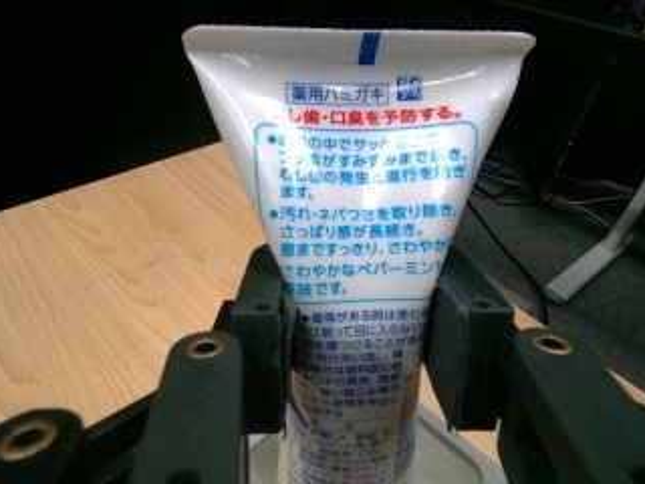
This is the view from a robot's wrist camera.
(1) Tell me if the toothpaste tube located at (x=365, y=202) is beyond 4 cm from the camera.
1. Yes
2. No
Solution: 1
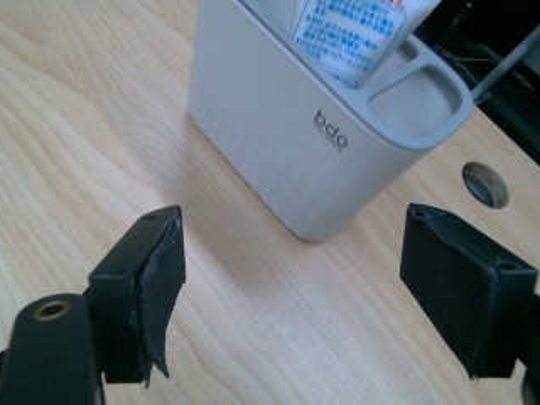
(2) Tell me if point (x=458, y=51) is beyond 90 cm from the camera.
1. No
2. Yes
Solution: 2
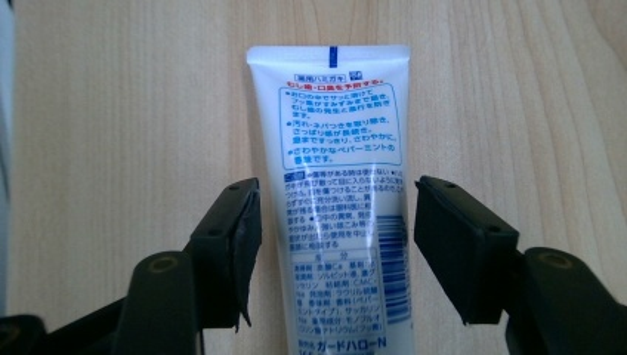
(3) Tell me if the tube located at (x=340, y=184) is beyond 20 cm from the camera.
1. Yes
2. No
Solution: 2
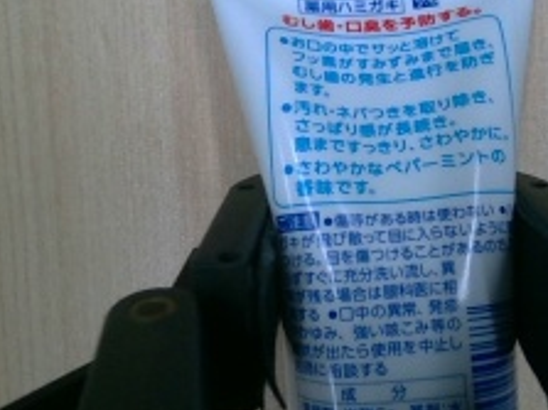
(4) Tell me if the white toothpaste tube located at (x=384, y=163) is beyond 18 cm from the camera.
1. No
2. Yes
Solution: 1
